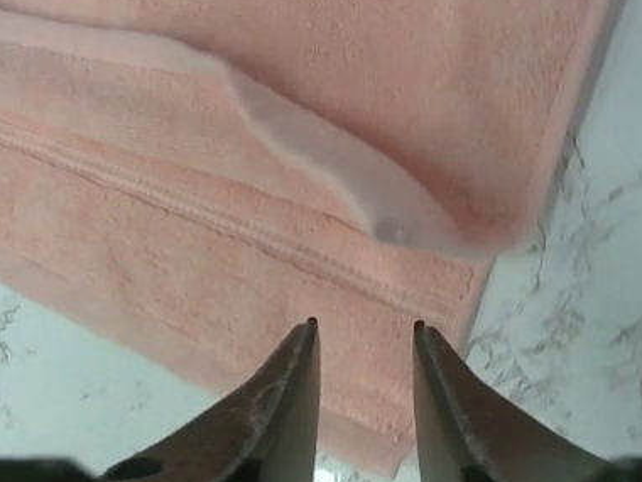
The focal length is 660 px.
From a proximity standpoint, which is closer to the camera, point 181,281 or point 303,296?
point 303,296

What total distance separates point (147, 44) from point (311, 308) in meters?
0.13

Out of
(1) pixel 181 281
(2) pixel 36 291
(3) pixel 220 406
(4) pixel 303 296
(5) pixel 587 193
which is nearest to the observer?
(3) pixel 220 406

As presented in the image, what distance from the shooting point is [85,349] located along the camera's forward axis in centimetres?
30.6

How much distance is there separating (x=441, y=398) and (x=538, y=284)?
13.0 centimetres

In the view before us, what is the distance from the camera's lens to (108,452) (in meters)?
0.30

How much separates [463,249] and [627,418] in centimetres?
7.6

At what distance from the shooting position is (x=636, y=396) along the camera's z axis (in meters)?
0.20

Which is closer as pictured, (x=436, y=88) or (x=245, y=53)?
(x=436, y=88)

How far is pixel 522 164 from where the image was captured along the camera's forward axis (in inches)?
8.65

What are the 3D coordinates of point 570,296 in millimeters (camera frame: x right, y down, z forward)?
(83, 18, 213)

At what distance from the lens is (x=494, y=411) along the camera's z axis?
0.303ft

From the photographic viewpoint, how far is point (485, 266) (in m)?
0.23

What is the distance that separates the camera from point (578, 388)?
0.694 ft

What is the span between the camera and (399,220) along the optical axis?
8.41 inches

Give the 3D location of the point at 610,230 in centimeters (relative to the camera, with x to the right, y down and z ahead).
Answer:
(9.4, -0.3, 20.7)

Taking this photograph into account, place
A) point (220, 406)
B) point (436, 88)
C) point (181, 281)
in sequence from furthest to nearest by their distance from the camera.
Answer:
point (181, 281) → point (436, 88) → point (220, 406)

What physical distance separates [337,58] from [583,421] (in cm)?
15.3

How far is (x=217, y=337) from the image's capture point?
271 millimetres

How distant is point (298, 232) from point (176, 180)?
6.3 centimetres

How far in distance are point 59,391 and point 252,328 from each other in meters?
0.11

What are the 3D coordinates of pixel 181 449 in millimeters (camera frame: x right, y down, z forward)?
(-17, 26, 83)

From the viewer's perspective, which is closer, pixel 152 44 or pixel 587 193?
pixel 587 193
